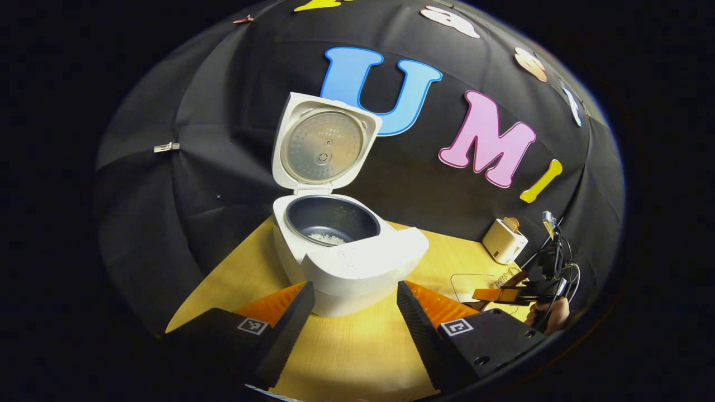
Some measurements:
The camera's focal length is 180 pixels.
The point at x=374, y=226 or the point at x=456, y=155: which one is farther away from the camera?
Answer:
point at x=456, y=155
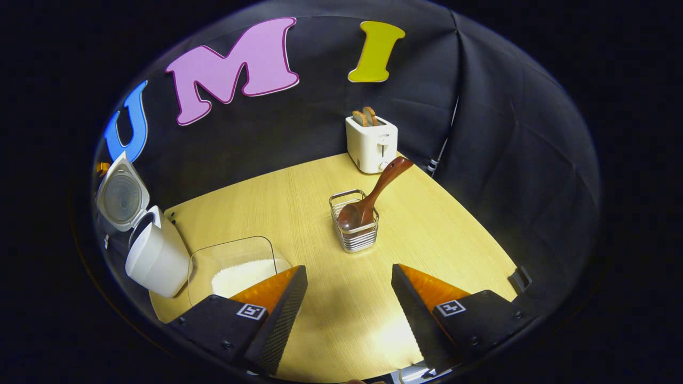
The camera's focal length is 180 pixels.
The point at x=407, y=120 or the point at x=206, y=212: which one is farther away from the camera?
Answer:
point at x=407, y=120
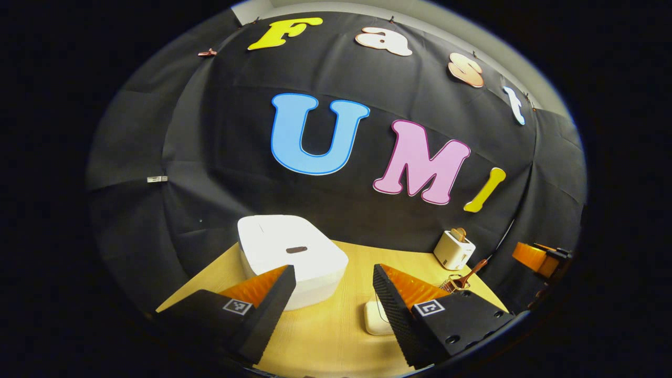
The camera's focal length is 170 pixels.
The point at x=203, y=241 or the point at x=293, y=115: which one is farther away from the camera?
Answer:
point at x=203, y=241
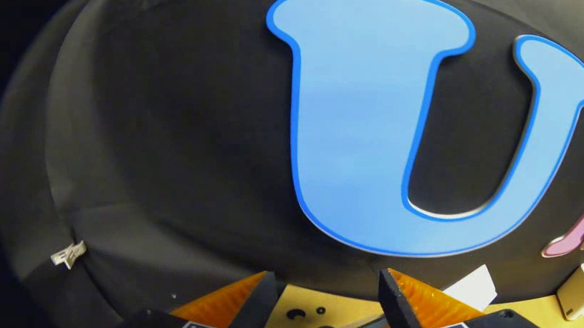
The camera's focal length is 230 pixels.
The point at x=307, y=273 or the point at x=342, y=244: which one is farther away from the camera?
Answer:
point at x=307, y=273
